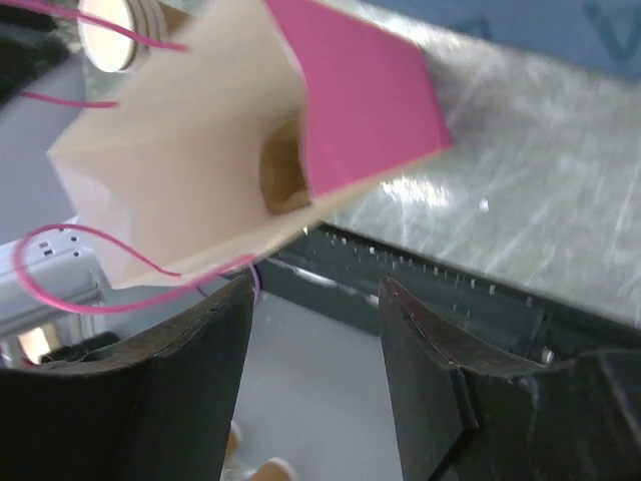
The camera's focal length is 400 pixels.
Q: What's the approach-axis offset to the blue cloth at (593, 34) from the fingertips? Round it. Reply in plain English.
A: That'd be 26 cm.
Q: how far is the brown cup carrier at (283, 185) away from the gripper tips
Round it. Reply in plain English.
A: 32 cm from the fingertips.
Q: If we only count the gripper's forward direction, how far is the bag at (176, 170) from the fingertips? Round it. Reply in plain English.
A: I'd say 19 cm.
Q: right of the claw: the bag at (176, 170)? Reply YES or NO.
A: NO
